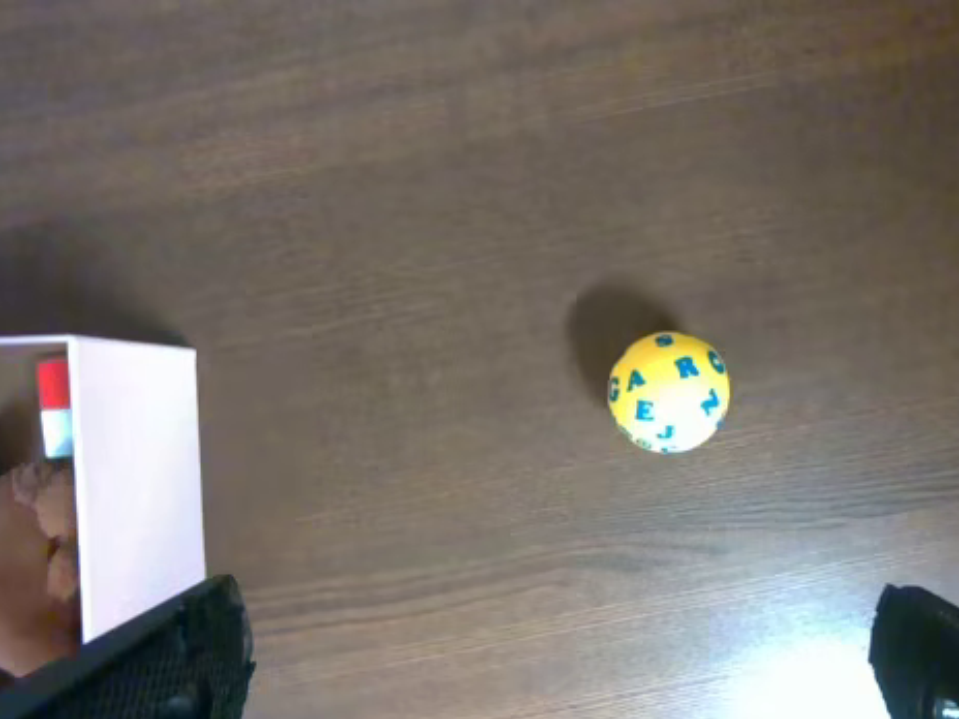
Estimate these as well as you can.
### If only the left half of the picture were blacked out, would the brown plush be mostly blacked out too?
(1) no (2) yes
2

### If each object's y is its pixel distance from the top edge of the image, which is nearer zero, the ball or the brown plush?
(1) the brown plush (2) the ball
2

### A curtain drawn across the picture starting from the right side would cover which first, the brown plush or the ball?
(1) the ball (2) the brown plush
1

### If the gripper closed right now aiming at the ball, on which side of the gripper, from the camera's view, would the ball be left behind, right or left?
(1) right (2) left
1

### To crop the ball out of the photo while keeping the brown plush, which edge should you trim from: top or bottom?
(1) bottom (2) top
2

